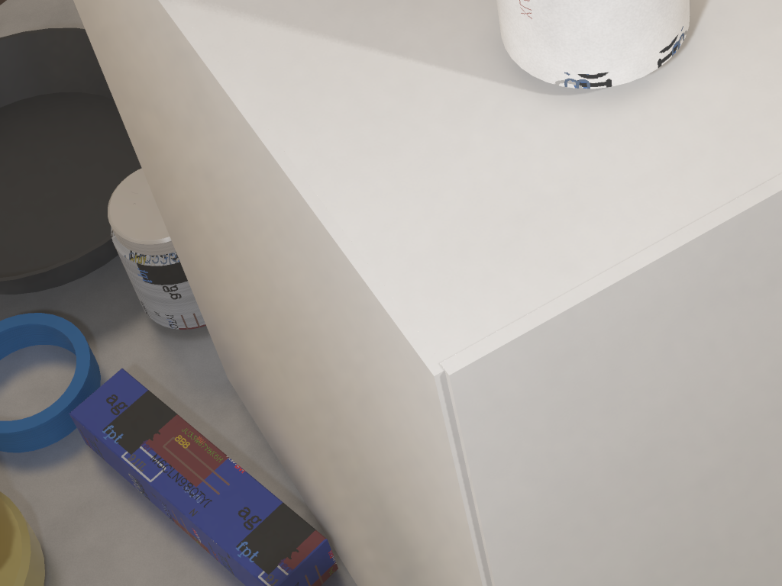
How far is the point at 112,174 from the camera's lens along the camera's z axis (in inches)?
47.00

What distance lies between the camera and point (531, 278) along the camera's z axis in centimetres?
47.8

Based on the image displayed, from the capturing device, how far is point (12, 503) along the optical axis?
1002mm

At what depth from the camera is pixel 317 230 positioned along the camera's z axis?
1.693 feet

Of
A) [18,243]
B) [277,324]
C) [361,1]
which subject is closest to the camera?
[361,1]

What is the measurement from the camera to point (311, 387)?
2.351 ft

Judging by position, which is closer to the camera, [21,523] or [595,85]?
[595,85]

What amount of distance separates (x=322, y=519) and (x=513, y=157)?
495 millimetres

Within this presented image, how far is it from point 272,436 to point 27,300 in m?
0.246

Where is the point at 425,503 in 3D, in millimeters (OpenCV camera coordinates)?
(12, 75, 588)

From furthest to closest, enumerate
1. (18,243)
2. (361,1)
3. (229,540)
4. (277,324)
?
(18,243) > (229,540) > (277,324) > (361,1)

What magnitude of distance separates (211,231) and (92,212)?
0.429 metres

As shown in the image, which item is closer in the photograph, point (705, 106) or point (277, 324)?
point (705, 106)

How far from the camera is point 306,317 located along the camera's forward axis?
62.6 cm

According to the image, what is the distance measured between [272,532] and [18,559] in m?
0.153

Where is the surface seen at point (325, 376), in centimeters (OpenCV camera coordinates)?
(-2.6, 3.3, 65.9)

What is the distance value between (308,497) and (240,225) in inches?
13.51

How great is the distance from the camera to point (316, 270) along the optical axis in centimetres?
55.4

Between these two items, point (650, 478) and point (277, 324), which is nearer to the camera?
point (650, 478)

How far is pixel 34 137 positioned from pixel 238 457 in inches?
13.28

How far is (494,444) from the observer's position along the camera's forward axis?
499 millimetres

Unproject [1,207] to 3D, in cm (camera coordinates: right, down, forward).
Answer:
(-28.1, -6.2, 119.1)

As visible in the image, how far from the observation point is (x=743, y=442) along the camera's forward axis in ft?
1.914
